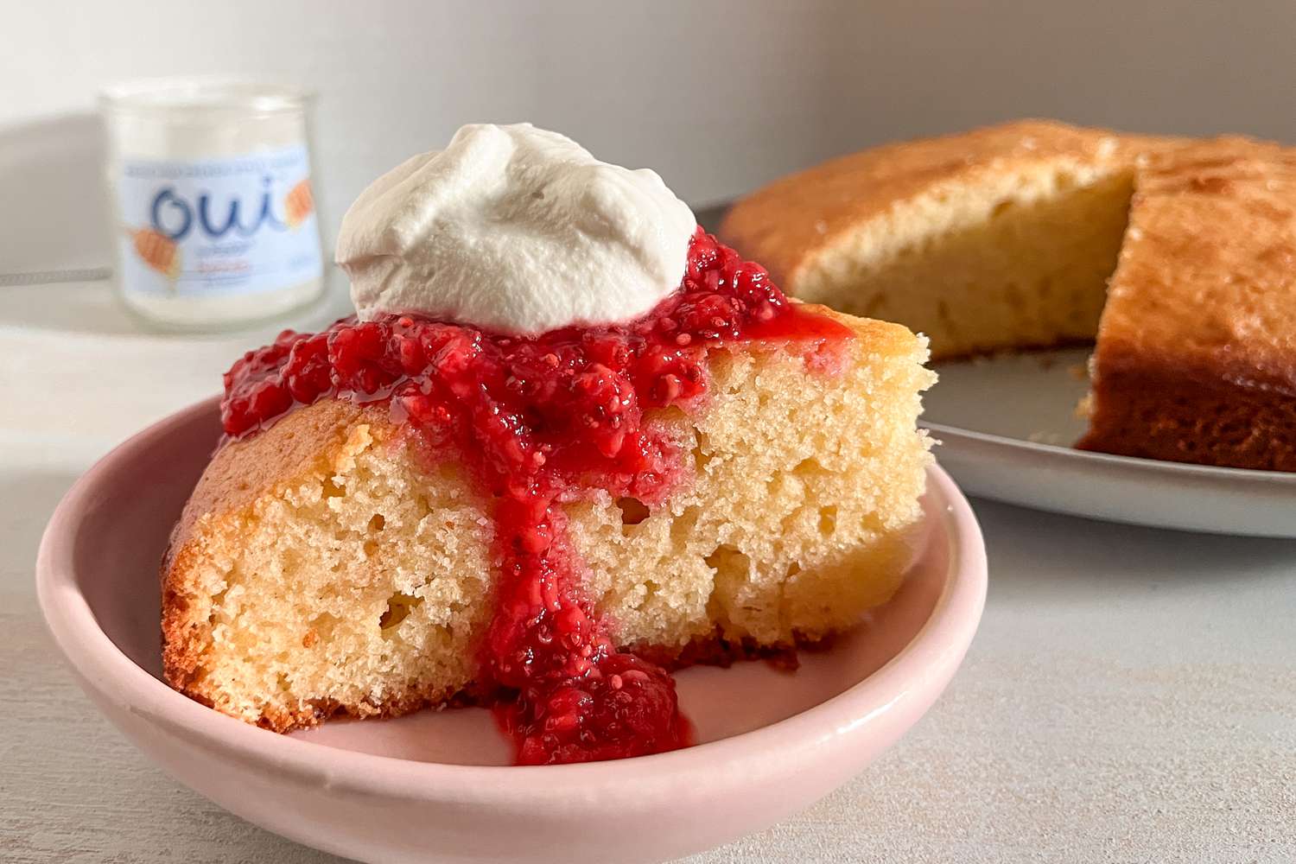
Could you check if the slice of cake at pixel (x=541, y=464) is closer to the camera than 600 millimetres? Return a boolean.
true
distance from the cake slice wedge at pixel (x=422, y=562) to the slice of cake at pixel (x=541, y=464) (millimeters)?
roughly 24 millimetres
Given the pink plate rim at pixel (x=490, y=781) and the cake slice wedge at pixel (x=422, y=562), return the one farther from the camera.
the cake slice wedge
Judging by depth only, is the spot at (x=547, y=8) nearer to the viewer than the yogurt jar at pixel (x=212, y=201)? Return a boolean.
false
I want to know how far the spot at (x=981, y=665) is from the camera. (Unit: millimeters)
roughly 286 millimetres
